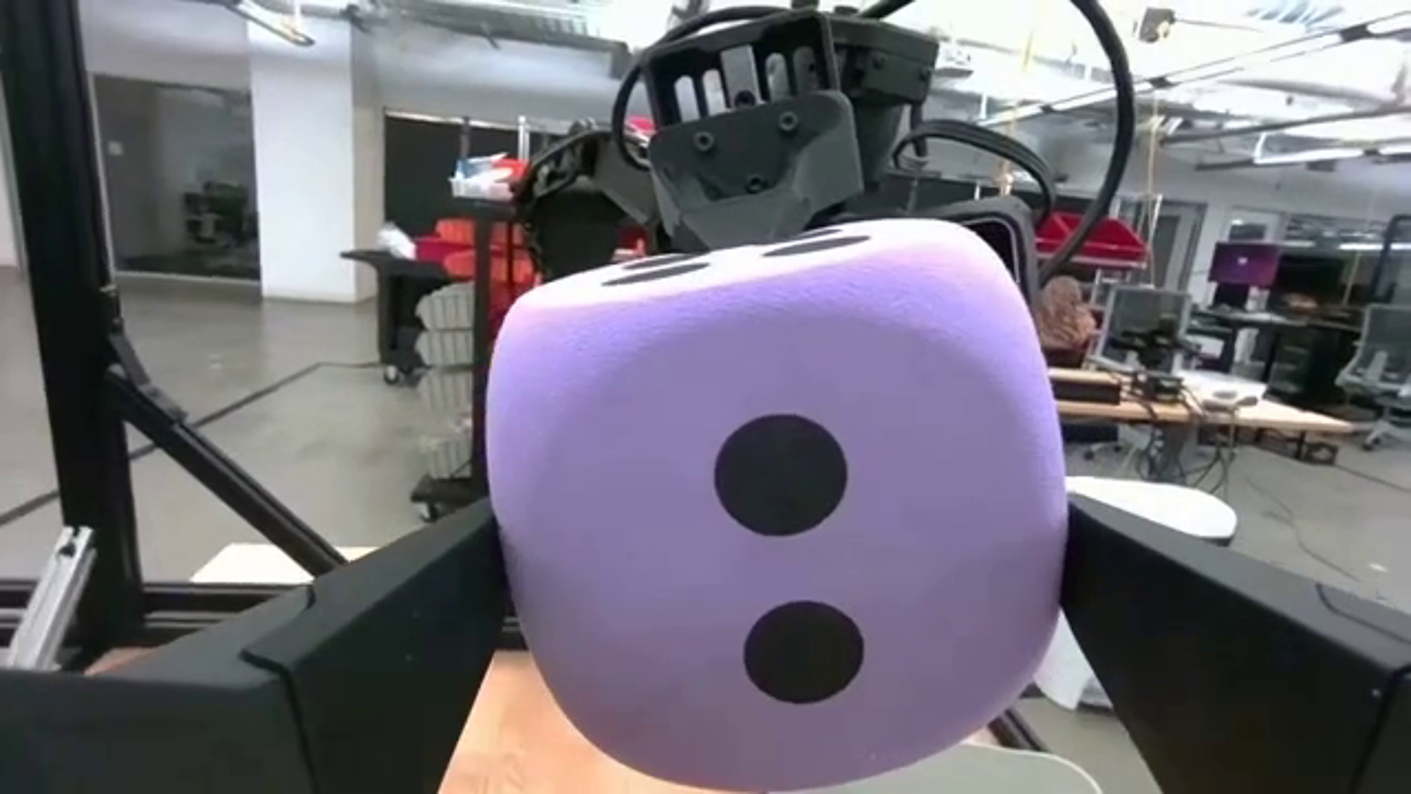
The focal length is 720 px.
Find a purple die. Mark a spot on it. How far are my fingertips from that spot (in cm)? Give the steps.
Where the fingertips would meet: at (777, 524), depth ≈ 10.9 cm
Purple die: at (781, 506), depth ≈ 8.9 cm
Ahead = object depth − fingertip depth = 8.9 − 10.9 = -2.0 cm
Right of the fingertips ≈ -0.1 cm
Down from the fingertips ≈ -0.6 cm
Total distance = √(ahead² + right² + down²) = √((-2.0)² + (-0.1)² + (-0.6)²) = 2.1 cm
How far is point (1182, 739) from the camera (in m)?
0.079
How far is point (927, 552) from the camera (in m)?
0.091
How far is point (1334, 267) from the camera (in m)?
5.113
